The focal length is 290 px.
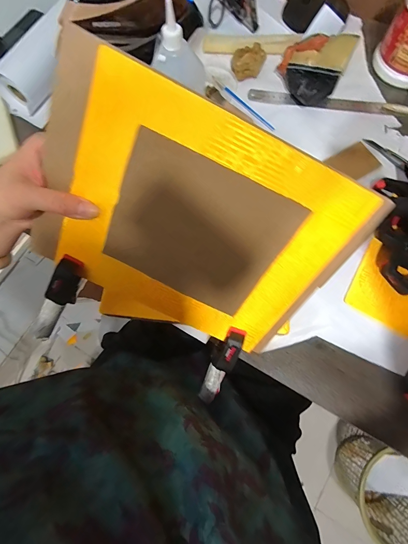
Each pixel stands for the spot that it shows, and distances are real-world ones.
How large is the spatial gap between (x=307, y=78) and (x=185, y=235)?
0.421 metres

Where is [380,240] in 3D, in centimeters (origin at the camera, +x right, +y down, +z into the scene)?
(26.9, -4.9, 44.7)

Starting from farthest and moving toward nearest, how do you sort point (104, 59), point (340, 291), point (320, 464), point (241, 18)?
point (320, 464) > point (241, 18) > point (340, 291) > point (104, 59)

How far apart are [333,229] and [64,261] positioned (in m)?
0.256

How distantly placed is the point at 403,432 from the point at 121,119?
1.559ft

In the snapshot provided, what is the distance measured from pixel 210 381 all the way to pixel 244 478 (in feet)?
0.398

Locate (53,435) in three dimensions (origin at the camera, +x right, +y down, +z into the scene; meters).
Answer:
(-0.110, 0.119, 0.213)

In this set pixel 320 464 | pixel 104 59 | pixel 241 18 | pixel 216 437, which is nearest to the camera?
pixel 104 59

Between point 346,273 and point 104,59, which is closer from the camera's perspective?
point 104,59

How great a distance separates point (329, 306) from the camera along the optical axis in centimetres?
41.5

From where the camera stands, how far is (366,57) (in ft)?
1.773

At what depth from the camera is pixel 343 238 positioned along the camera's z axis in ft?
0.814

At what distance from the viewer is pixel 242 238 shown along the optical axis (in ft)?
0.852

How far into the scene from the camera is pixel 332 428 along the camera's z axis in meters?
0.973

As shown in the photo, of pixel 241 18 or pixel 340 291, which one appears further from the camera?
pixel 241 18

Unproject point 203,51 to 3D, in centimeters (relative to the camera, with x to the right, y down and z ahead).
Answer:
(0.0, -42.4, 55.6)

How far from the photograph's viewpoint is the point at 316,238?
254mm

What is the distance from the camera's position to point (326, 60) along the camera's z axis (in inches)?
18.60

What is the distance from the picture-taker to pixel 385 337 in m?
0.403

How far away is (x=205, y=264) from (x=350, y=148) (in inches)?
15.12

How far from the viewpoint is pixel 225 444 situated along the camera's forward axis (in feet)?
0.826

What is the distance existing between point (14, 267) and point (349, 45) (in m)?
0.896
